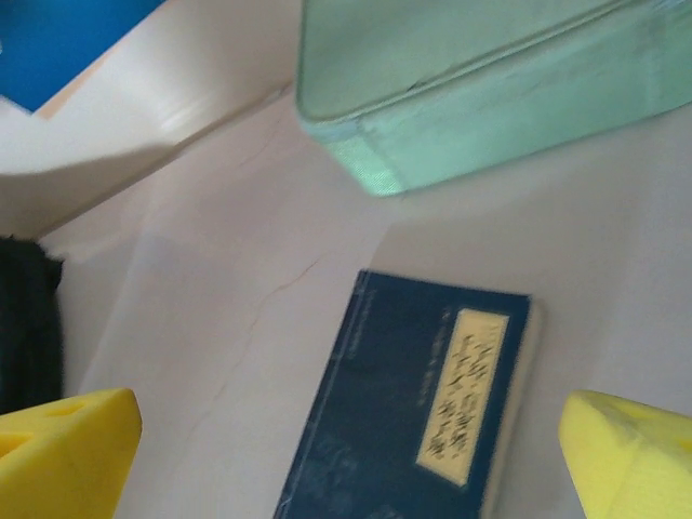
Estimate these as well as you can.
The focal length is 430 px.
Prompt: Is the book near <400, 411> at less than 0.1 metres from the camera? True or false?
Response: false

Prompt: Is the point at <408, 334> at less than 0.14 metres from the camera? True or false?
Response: false

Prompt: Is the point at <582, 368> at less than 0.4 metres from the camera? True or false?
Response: true

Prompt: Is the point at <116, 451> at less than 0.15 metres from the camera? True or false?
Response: true

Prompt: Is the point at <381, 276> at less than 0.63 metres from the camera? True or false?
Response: true

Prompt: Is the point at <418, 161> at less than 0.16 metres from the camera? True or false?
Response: false

